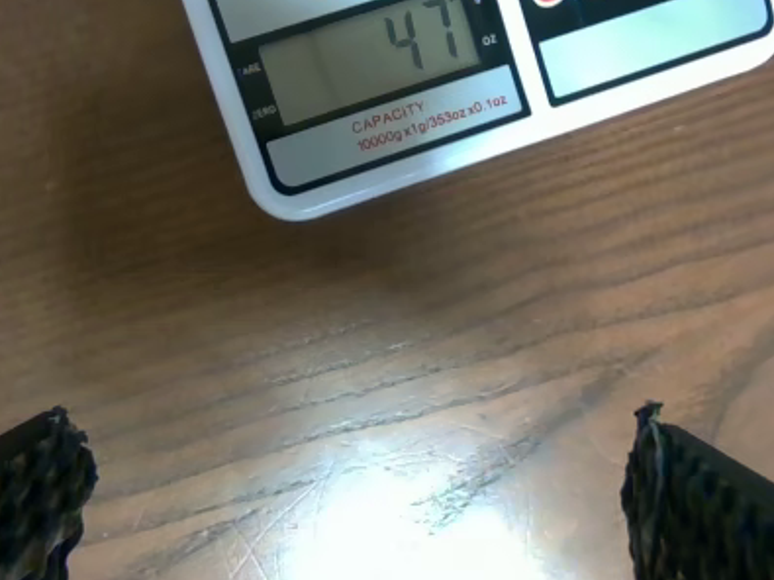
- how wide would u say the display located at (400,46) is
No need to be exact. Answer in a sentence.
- To fit around the display located at (400,46), the fingers should spread 0.02 m.
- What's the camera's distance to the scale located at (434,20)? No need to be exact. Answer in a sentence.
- Along the camera's viewing axis, the scale located at (434,20) is 0.15 m out.
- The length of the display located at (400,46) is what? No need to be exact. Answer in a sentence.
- The true length of the display located at (400,46), not its pixel size, is 0.05 m.
